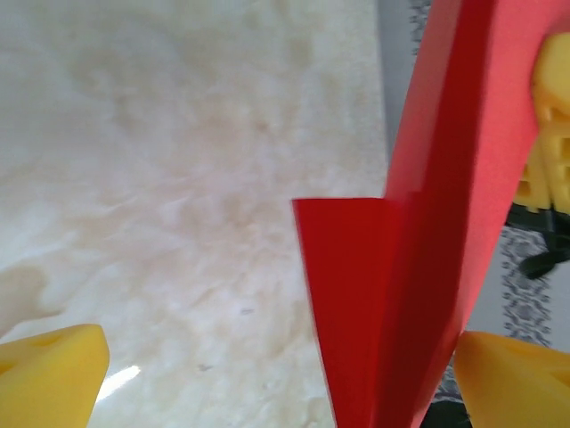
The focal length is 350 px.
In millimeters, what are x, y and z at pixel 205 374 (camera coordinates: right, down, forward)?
(-49, 105, 233)

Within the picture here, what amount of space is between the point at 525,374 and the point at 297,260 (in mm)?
275

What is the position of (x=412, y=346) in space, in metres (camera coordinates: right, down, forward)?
(0.033, 0.032, 0.085)

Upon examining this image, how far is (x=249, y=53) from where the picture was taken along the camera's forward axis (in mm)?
284

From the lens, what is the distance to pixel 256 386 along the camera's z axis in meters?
0.280

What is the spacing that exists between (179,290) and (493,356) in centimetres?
17.7

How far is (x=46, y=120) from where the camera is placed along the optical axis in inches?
6.12

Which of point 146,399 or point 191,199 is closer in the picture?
point 146,399

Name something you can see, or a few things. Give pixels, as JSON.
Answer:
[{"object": "folded paper", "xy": [392, 294]}]

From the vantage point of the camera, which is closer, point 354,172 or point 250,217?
point 250,217

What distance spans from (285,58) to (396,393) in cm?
31.3

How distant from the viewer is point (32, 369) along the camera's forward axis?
0.221 feet

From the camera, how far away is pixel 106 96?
0.180 metres

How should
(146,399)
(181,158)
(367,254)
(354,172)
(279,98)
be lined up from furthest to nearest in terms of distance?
(354,172)
(279,98)
(181,158)
(146,399)
(367,254)

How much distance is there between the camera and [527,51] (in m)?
0.081

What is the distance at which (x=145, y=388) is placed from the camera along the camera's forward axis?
0.194 m

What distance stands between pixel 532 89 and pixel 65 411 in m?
0.135

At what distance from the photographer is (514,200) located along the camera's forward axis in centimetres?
13.6
